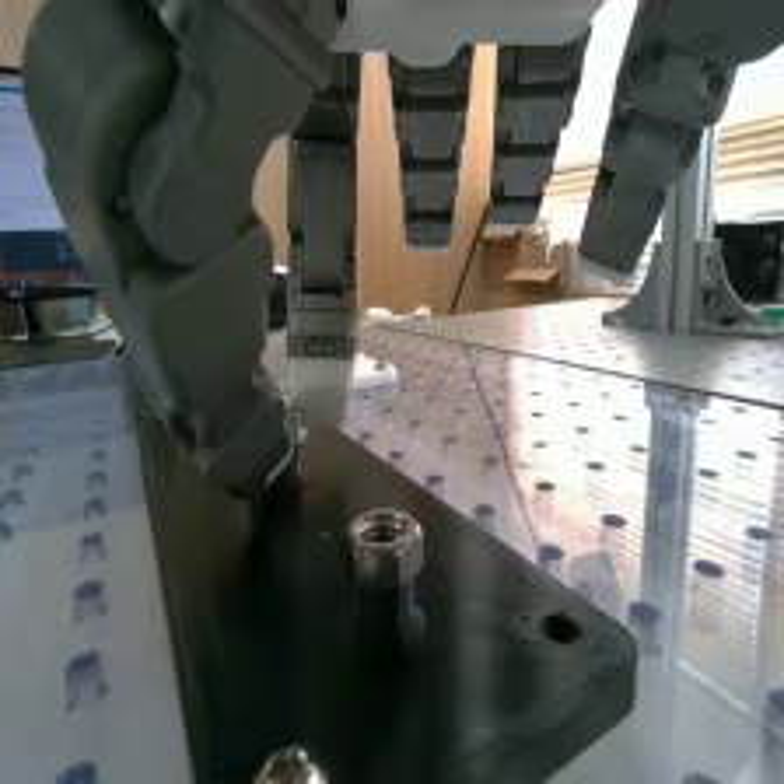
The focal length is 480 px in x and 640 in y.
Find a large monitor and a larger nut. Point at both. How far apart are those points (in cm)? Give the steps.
Large monitor: pixel (40, 260), depth: about 88.8 cm
Larger nut: pixel (386, 544), depth: about 7.8 cm
Difference in the image plane: about 69.5 cm
Depth difference = 88.8 - 7.8 = 81.0 cm
Total distance = sqrt(difference in the image plane^2 + depth difference^2) = sqrt(69.5^2 + 81.0^2) = 106.7 cm
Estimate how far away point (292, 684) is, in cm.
7.5
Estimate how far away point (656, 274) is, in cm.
43.1
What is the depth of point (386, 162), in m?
2.903
